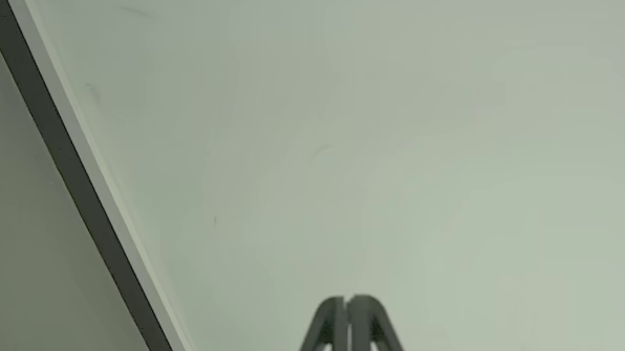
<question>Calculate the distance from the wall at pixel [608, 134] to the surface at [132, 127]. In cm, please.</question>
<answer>roughly 60.6 cm</answer>
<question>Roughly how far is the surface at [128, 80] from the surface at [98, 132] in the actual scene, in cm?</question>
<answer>roughly 8.9 cm</answer>
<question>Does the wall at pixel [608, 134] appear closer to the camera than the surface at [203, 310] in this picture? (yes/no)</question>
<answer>yes</answer>
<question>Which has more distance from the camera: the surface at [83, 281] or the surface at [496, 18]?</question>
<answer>the surface at [83, 281]</answer>
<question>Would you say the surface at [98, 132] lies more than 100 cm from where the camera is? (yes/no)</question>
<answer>no</answer>
